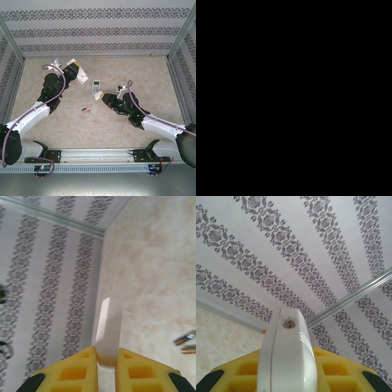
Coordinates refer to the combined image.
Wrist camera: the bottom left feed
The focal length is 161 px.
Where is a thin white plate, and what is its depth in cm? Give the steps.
Pixel: (108, 323)
Opposite edges: (104, 366), (111, 297)
Size in pixels = √((111 − 104)² + (366 − 297)²) = 69 px
True size ≈ 4.1 cm
Distance from the camera = focal length × true size ÷ size in pixels = 161 × 4.1 ÷ 69 = 9.6 cm
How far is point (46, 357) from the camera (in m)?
0.662
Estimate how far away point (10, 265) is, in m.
0.659
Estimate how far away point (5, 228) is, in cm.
67.0
